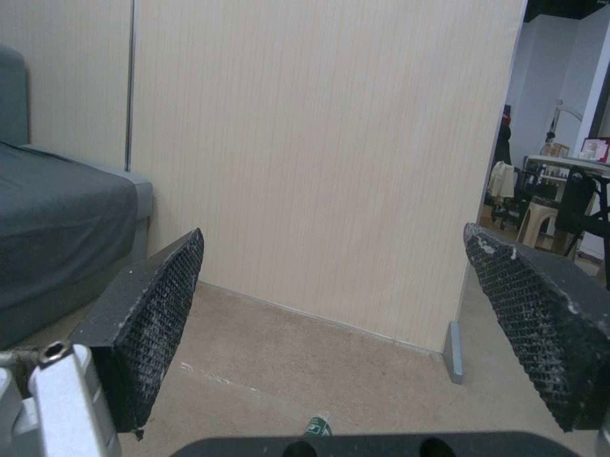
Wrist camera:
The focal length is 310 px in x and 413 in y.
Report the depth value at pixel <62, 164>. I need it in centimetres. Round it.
Roughly 106 centimetres
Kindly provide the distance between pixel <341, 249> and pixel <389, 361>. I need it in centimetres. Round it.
Roughly 33 centimetres
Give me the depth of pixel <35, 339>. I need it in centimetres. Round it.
Roughly 80 centimetres
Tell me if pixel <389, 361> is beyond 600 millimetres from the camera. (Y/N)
Y
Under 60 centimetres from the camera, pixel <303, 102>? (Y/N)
N
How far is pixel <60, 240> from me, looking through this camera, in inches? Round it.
Roughly 31 inches
